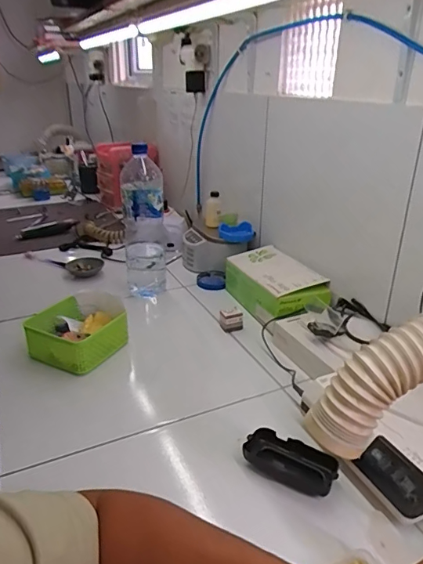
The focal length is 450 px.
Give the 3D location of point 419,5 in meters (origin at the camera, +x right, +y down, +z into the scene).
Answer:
(0.278, -0.370, 0.598)

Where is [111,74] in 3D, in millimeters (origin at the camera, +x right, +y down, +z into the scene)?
(-509, -1055, 2284)

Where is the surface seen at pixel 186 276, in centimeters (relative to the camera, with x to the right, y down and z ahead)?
(-6.7, -1.4, 122.1)

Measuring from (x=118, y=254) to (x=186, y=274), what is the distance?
192 millimetres

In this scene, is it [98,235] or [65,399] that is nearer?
[65,399]

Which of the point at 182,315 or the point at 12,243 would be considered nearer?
the point at 182,315

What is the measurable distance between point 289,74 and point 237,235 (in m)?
0.358

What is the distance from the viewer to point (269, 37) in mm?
912

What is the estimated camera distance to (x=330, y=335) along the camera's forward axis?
0.720m

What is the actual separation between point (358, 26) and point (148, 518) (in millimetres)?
750

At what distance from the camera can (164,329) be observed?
1027mm

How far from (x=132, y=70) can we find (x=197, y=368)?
66.59 inches

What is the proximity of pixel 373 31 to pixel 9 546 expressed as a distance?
2.553 ft

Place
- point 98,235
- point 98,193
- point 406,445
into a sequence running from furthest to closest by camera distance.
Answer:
point 98,193
point 98,235
point 406,445

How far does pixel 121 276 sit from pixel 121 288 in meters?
0.037

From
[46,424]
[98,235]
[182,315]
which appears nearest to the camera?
[46,424]

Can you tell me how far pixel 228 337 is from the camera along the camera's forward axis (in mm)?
1054

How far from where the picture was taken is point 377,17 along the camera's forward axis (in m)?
0.667

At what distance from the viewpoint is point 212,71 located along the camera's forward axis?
3.985ft

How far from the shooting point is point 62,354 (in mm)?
720

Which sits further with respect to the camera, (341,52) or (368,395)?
(341,52)

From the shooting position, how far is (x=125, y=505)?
1.274ft

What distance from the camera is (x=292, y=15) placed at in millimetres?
863
